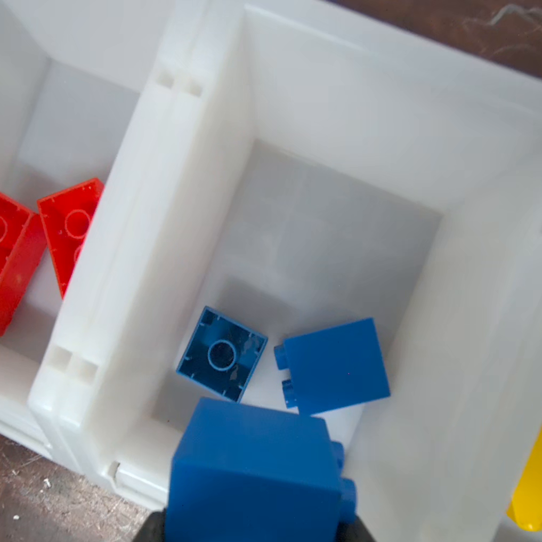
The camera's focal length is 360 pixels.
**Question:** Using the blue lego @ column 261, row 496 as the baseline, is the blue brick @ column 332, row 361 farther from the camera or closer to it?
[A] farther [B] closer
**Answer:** A

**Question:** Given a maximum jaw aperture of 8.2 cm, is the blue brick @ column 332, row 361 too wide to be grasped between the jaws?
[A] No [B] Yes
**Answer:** A

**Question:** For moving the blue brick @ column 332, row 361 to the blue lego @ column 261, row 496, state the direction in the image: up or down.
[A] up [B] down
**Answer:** B

